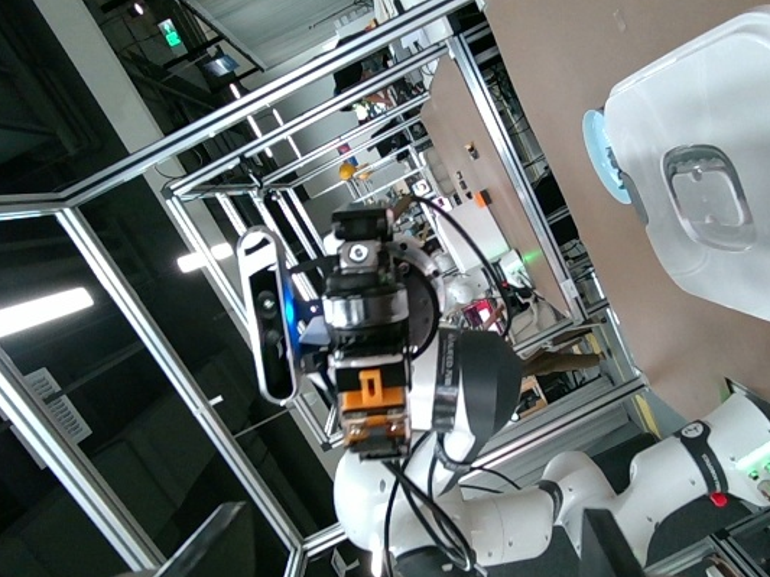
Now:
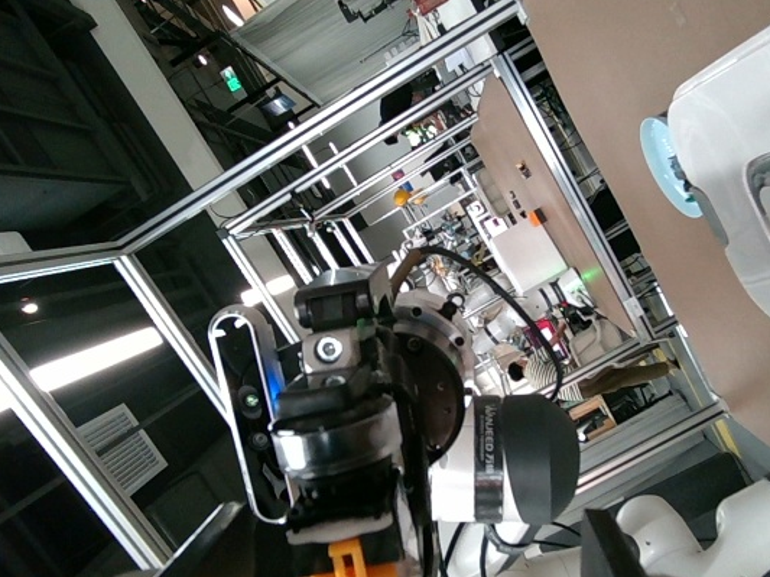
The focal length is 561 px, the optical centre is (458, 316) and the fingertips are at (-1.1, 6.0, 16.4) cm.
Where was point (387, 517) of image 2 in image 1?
[399, 356]
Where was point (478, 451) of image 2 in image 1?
[440, 367]
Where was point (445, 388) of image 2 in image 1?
[425, 303]
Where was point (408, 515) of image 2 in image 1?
[407, 367]
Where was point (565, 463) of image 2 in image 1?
[508, 390]
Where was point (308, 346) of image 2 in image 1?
[343, 250]
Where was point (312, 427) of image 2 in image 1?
[354, 295]
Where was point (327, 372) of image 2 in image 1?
[357, 268]
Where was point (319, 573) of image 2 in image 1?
[352, 390]
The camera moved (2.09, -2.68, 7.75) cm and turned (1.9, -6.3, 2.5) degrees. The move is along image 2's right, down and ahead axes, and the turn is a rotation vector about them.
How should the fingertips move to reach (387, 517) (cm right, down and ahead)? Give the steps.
Match in image 1: (399, 356)
Lens distortion: small
Corrected for the turn = (399, 356) rotated by (-1.9, 6.3, -2.5) degrees = (463, 376)
Shift in y = 376 - 517 = -141 px
Pixels from centre = 376 - 316 = 60 px
Depth = (focal length * move down - pixels from centre * move ahead) / shift = (561 * (-2.68) - 60 * 7.75) / (-141) = (-1503.48 - 465) / (-141) = -1968.48 / (-141) = 14.0 cm
Right of the camera = (x - centre x) * depth / focal length = (387 - 458) * 14.0 / 561 = -1.8 cm
Down from the camera = (y - centre y) * depth / focal length = (517 - 316) * 14.0 / 561 = 5.0 cm
From the fingertips = (right, down, depth) - fingertips = (-1.8, 5.0, 14.0) - (-1.1, 6.0, 16.4) = (-0.7, -1.0, -2.4) cm
Between the fingers? maybe
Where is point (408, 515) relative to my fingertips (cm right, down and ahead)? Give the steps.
Match in image 1: (407, 367)
Lens distortion: small
Corrected for the turn = (407, 367) rotated by (-1.9, 6.3, -2.5) degrees = (471, 386)
Shift in y = 386 - 515 = -129 px
Pixels from centre = 386 - 316 = 70 px
Depth = (focal length * move down - pixels from centre * move ahead) / shift = (561 * (-2.68) - 70 * 7.75) / (-129) = (-1503.48 - 542.5) / (-129) = -2045.98 / (-129) = 15.9 cm
Right of the camera = (x - centre x) * depth / focal length = (408 - 458) * 15.9 / 561 = -1.4 cm
Down from the camera = (y - centre y) * depth / focal length = (515 - 316) * 15.9 / 561 = 5.6 cm
From the fingertips = (right, down, depth) - fingertips = (-1.4, 5.6, 15.9) - (-1.1, 6.0, 16.4) = (-0.3, -0.4, -0.5) cm
Between the fingers? yes
